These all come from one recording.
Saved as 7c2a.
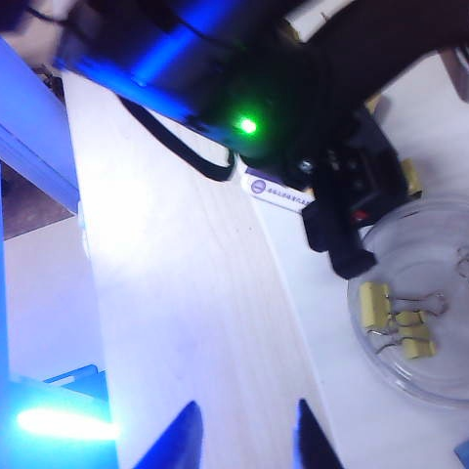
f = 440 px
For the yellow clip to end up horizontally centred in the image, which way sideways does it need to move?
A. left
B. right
A.
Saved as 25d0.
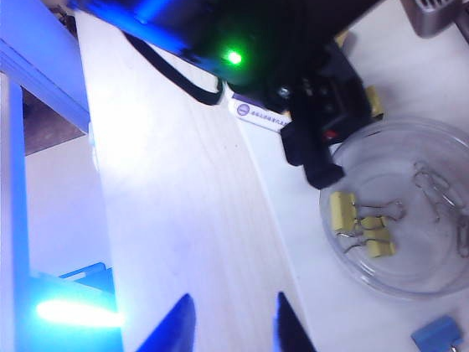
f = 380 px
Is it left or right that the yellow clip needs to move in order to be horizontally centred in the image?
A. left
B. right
A.
